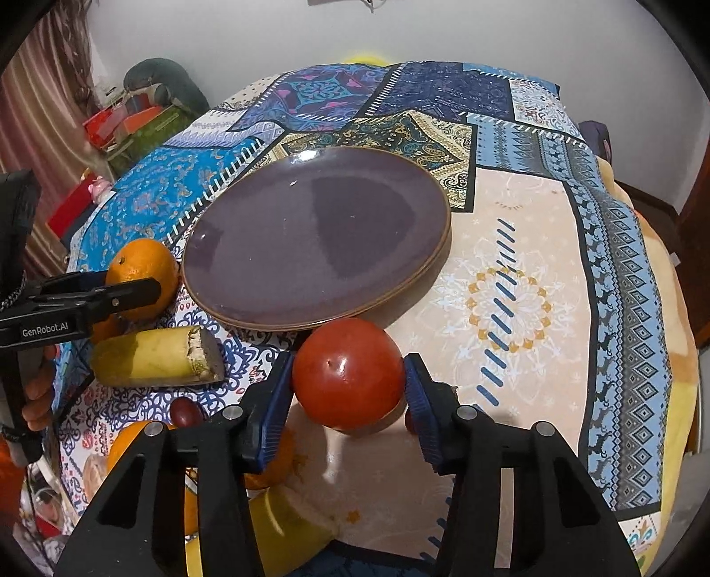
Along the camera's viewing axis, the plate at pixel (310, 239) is 18.7 cm out.
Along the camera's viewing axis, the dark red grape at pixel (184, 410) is 12.0 cm out.
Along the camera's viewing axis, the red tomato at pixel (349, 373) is 9.9 cm out.
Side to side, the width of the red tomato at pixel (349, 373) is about 4.6 cm.
